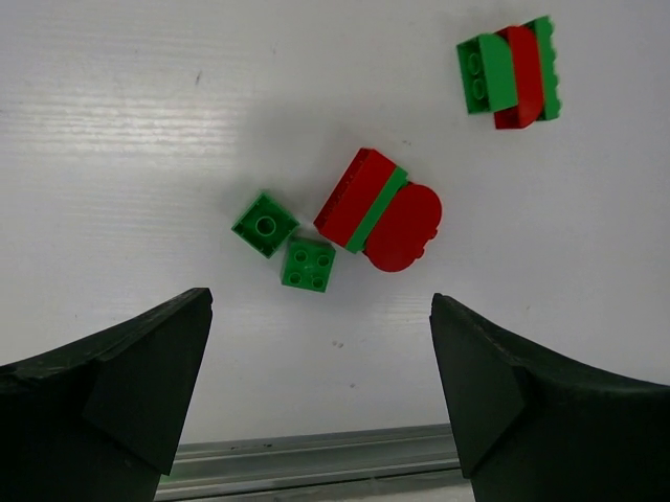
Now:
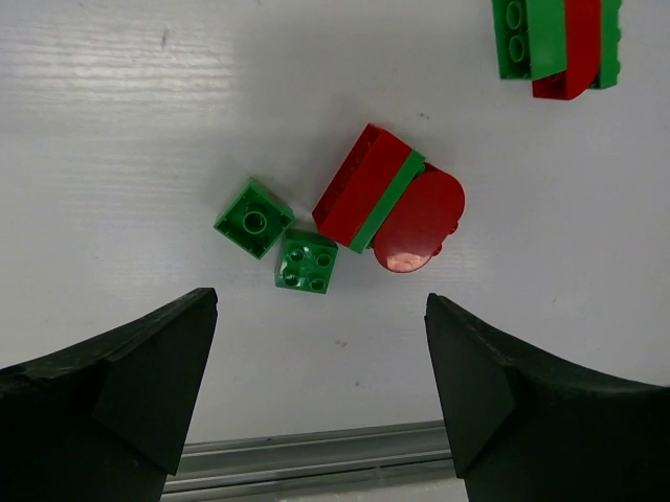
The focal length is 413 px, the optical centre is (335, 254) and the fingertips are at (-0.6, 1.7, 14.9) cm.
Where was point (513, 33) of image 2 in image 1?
[475, 78]
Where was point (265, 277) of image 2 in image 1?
[272, 277]
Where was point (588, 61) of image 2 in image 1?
[535, 98]
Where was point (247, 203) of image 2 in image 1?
[260, 209]
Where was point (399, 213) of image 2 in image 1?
[387, 220]
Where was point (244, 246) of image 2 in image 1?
[256, 246]
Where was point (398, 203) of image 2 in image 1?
[386, 210]
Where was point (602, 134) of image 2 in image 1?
[553, 159]
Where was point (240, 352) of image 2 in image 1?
[246, 350]
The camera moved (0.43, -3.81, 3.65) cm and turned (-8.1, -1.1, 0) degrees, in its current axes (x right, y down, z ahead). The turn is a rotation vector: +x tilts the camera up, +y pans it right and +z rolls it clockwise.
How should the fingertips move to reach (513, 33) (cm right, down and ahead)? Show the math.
In image 1: (475, 78)
Lens distortion: small
Without the rotation = (475, 78) rotated by (8.1, 1.1, 0) degrees = (495, 2)
Shift in y = 2 − 33 = -31 px
Pixels from centre = 2 − 254 = -252 px
Depth = (focal length × move down − pixels from centre × move ahead) / shift = (413 × (-3.81) − (-252) × 3.65) / (-31) = (-1573.53 − (-919.8)) / (-31) = -653.73 / (-31) = 21.1 cm
Right of the camera ≈ 9.2 cm
Down from the camera ≈ -11.5 cm
From the fingertips = (right, down, depth) − fingertips = (9.2, -11.5, 21.1) − (-0.6, 1.7, 14.9) = (9.8, -13.2, 6.2) cm
Between the fingers? no
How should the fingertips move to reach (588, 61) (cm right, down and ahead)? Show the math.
In image 1: (535, 98)
Lens distortion: small
Without the rotation = (535, 98) rotated by (8.1, 1.1, 0) degrees = (559, 25)
Shift in y = 25 − 61 = -36 px
Pixels from centre = 25 − 254 = -229 px
Depth = (focal length × move down − pixels from centre × move ahead) / shift = (413 × (-3.81) − (-229) × 3.65) / (-36) = (-1573.53 − (-835.85)) / (-36) = -737.68 / (-36) = 20.5 cm
Right of the camera ≈ 12.8 cm
Down from the camera ≈ -9.7 cm
From the fingertips = (right, down, depth) − fingertips = (12.8, -9.7, 20.5) − (-0.6, 1.7, 14.9) = (13.4, -11.4, 5.6) cm
Between the fingers? no
